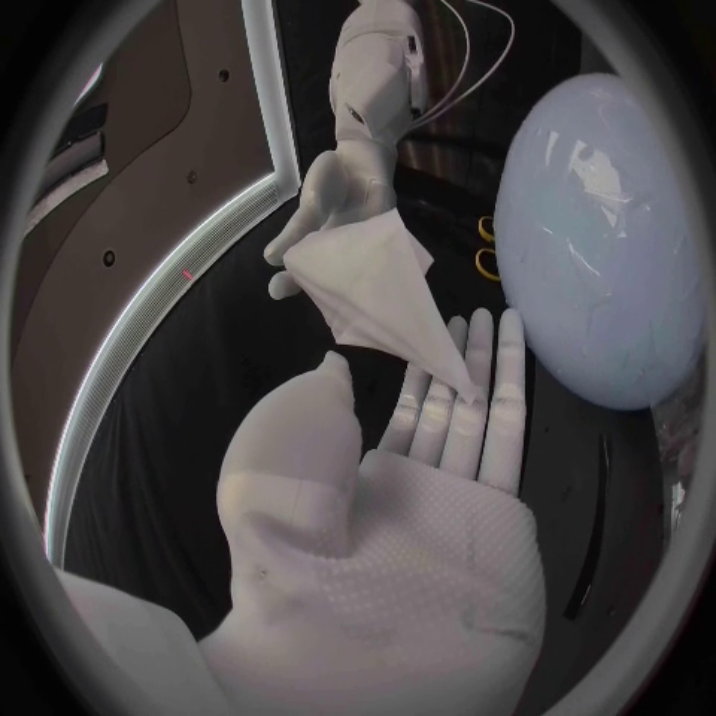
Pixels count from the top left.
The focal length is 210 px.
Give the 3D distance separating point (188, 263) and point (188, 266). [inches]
The distance of point (188, 263) from point (188, 266) is about 0.6 in.
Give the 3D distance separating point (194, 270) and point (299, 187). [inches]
The distance of point (194, 270) from point (299, 187) is about 35.0 in.
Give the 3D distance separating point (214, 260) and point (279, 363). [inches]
The distance of point (214, 260) from point (279, 363) is about 36.5 in.
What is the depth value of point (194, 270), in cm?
The z-distance from the camera to point (194, 270) is 98.5 cm.
